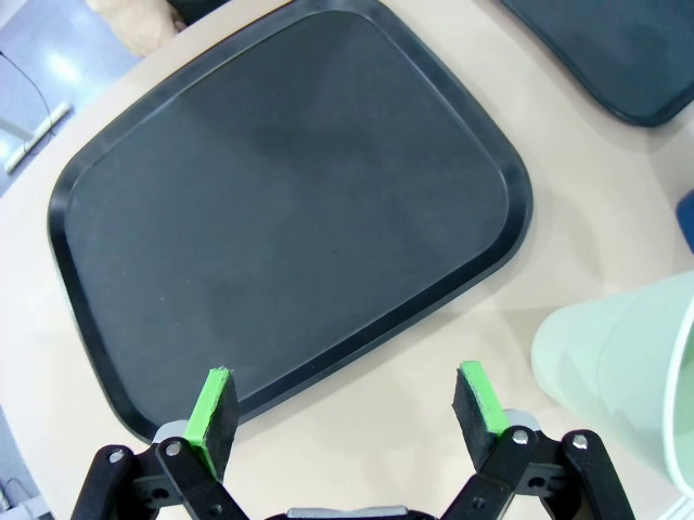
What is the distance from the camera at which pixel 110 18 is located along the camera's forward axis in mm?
322

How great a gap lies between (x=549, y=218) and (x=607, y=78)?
14.6 centimetres

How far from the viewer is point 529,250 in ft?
0.804

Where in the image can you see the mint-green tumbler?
(624, 374)

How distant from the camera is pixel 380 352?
24.8 cm

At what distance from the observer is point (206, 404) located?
0.109 metres

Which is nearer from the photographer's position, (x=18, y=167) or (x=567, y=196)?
(x=567, y=196)

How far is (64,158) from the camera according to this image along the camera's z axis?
0.979 ft

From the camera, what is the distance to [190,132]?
27.9cm

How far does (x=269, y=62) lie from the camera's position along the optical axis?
10.99 inches

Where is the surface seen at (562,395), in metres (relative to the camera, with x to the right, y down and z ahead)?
(0.126, 0.075, 0.196)

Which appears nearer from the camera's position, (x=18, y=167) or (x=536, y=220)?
(x=536, y=220)

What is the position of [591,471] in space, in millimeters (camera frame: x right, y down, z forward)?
(59, 50, 72)

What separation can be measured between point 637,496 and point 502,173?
0.281 meters

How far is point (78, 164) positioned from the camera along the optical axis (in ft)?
0.936

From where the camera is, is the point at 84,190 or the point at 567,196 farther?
the point at 84,190

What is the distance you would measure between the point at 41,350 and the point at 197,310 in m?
0.183

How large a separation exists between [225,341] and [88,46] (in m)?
2.084
